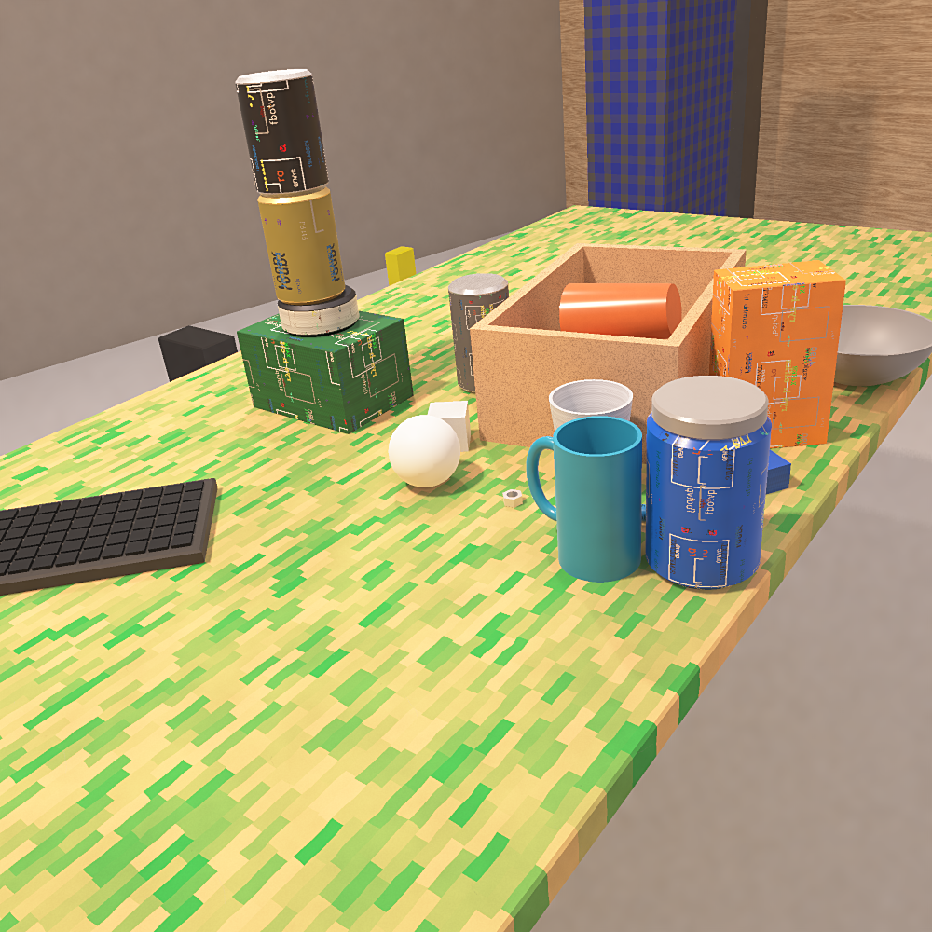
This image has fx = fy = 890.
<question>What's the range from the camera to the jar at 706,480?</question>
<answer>0.607m</answer>
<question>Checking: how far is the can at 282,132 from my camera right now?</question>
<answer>0.848m</answer>
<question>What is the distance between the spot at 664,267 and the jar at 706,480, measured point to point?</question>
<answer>0.491m</answer>
